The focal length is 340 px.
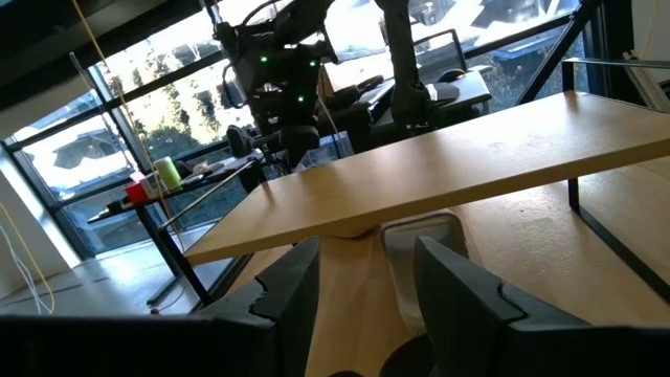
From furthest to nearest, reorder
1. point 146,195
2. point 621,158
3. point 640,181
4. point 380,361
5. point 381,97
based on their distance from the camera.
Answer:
point 146,195 → point 381,97 → point 640,181 → point 380,361 → point 621,158

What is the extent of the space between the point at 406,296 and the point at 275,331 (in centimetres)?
29.7

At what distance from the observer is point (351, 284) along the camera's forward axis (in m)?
0.436

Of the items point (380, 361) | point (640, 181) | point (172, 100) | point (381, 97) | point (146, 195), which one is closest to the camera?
point (380, 361)

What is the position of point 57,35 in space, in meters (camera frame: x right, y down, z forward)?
(-2.494, -1.390, 2.976)

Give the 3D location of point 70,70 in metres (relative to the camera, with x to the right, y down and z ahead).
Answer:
(-2.496, -1.130, 3.127)

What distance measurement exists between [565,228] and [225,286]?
1.563 feet

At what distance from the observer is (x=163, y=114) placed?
3165 millimetres

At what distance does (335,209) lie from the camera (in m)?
0.295

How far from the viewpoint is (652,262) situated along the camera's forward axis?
298 millimetres

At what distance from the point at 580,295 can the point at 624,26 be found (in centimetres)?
54.7

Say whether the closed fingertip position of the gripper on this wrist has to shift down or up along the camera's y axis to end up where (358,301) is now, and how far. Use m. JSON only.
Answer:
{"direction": "down", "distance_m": 0.109}

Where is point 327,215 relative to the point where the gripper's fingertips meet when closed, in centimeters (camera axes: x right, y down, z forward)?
(-2.0, 0.1, 17.9)

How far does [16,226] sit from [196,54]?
2649mm

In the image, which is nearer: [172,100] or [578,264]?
[578,264]

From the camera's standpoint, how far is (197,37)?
9.611ft

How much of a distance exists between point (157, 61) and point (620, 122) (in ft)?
11.550

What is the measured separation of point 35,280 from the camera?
11.722 feet

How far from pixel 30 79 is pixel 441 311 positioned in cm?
440.4

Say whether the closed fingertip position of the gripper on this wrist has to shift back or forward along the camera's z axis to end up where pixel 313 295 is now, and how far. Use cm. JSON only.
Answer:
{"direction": "back", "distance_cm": 2.4}

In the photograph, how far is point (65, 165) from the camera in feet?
11.416

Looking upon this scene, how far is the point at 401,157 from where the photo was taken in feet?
1.204

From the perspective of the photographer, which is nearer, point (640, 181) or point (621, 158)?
point (621, 158)

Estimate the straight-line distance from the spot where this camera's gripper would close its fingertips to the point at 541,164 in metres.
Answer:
0.182

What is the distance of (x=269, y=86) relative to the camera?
55.5cm

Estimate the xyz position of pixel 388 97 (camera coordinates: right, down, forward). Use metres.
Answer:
(0.176, -0.326, 1.177)

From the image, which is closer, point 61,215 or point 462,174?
point 462,174
